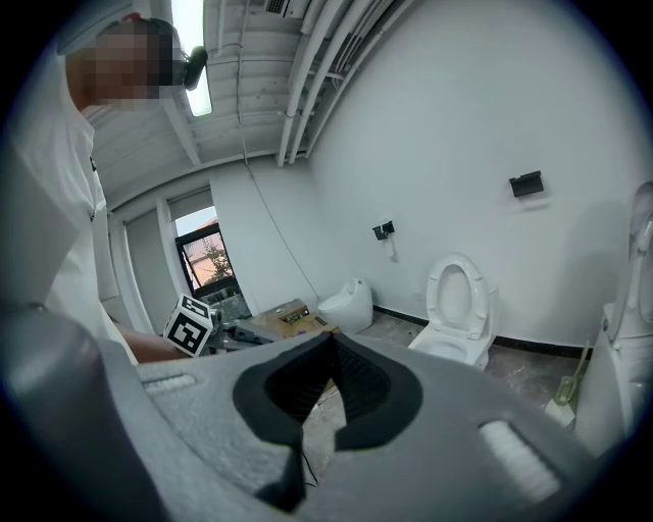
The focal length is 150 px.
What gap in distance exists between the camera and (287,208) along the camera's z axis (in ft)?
6.936

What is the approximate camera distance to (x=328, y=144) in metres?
1.674

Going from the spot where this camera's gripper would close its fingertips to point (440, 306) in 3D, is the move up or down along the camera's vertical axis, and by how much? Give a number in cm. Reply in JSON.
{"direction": "down", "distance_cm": 22.5}

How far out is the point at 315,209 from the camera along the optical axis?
226.6 cm

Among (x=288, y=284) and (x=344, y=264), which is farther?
(x=344, y=264)

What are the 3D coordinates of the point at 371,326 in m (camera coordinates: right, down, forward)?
(0.488, 0.813, 1.683)

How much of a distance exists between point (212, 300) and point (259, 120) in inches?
98.91

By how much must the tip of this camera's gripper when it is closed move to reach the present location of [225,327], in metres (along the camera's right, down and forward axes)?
(-0.191, 0.081, 0.140)

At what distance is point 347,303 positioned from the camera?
5.207 ft

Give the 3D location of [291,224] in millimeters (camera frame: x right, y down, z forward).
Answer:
(-549, -462, 2114)

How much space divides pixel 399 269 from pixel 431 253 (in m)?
0.392

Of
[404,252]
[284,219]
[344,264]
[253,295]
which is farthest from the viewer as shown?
[344,264]

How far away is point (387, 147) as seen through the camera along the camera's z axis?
3.460 feet

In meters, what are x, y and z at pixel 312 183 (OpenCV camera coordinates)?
(-0.276, -1.178, 2.288)

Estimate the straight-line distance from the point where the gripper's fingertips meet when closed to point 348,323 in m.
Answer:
1.664

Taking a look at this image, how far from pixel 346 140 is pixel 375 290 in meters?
1.757

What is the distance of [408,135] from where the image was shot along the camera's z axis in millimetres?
861

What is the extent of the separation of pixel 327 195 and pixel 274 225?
0.850 metres

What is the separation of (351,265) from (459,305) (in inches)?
61.40

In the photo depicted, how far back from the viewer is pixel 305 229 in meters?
2.181

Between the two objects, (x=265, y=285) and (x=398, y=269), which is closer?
(x=398, y=269)

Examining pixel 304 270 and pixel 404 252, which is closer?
pixel 404 252

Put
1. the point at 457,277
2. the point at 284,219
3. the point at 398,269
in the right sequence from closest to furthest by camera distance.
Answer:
1. the point at 457,277
2. the point at 398,269
3. the point at 284,219

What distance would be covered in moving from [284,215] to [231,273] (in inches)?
45.61

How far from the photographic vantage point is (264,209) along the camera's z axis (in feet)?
6.549

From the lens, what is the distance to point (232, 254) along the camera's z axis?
5.851 ft

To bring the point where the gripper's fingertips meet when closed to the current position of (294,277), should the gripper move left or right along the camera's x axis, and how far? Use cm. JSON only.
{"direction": "left", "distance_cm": 48.2}
